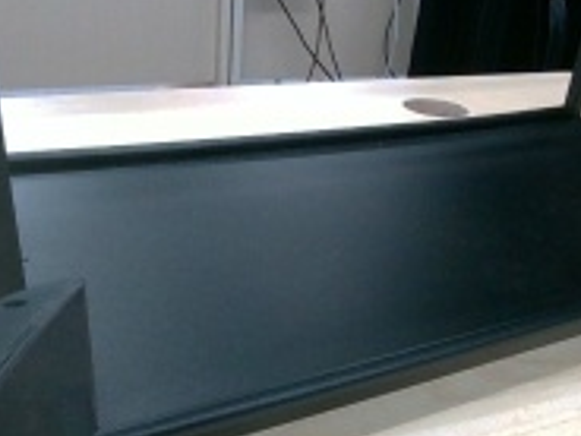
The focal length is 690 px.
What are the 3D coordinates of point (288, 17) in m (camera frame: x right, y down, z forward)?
(-0.003, -0.449, 1.576)

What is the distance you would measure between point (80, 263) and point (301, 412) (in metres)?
0.089

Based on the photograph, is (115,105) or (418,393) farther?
(115,105)

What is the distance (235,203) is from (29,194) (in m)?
0.076

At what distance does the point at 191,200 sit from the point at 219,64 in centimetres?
131.5

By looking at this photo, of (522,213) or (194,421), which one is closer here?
(194,421)

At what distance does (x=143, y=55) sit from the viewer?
4.759 ft

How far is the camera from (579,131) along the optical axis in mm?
401

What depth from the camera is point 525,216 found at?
0.279 m

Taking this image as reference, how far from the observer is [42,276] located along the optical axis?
0.205 metres

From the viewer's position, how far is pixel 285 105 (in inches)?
16.64

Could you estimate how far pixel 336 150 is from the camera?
33.1 centimetres

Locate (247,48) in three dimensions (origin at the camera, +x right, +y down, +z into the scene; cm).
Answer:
(-9.4, -37.4, 155.9)

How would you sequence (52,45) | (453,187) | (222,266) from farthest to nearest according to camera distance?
(52,45)
(453,187)
(222,266)

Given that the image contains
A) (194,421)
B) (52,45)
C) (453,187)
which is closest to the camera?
(194,421)

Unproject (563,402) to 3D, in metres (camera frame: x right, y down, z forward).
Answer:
(0.075, 0.051, 0.183)

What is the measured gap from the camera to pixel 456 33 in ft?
4.512

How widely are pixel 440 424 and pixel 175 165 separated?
0.553ft

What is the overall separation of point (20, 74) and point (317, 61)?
0.670 m

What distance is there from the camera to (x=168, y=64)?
4.867 ft

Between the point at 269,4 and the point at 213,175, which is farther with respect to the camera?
the point at 269,4

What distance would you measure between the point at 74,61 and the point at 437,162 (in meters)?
1.209

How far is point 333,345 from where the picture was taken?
186mm
